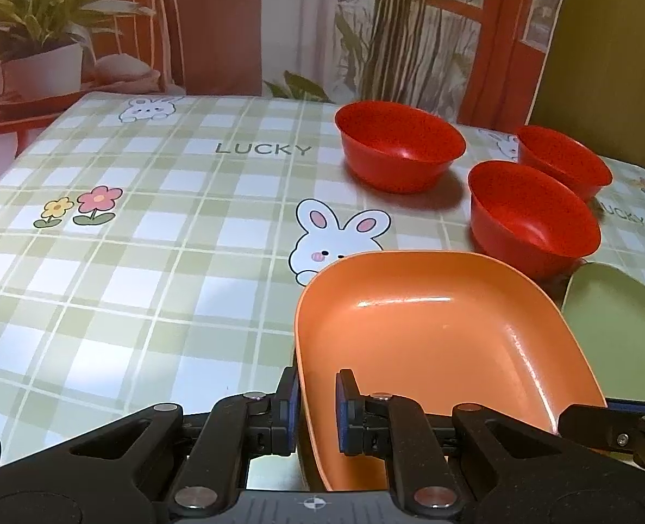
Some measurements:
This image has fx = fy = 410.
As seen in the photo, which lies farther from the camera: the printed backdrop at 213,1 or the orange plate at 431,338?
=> printed backdrop
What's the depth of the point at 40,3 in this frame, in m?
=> 0.363
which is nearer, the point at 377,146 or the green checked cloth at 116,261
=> green checked cloth at 116,261
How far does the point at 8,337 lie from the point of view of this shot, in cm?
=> 20.4
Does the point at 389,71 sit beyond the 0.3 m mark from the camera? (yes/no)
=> yes
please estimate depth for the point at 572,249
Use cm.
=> 28.6
